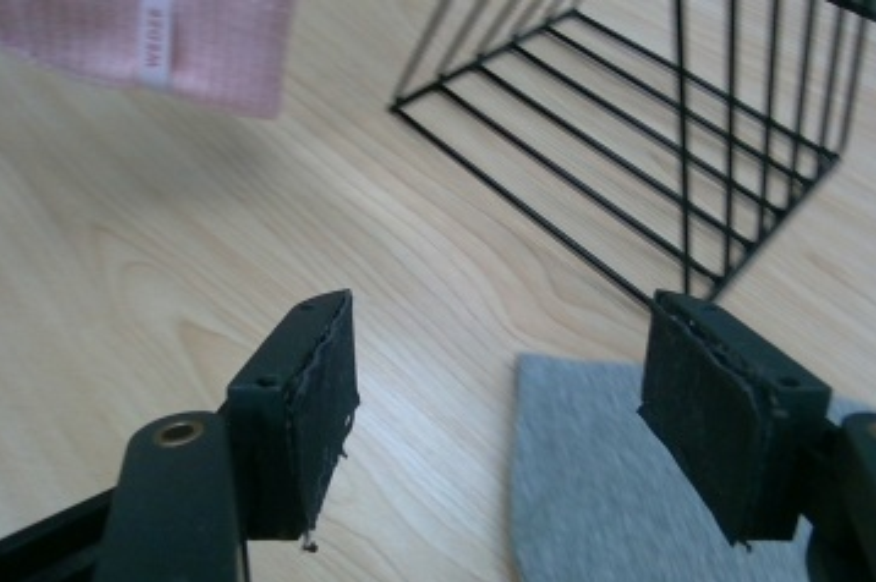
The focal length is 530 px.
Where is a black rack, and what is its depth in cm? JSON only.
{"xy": [693, 152], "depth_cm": 28.7}
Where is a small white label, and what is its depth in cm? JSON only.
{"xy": [160, 35], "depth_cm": 20.1}
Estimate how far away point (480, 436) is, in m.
0.20
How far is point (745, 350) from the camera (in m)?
0.08
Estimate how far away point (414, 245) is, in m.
0.24
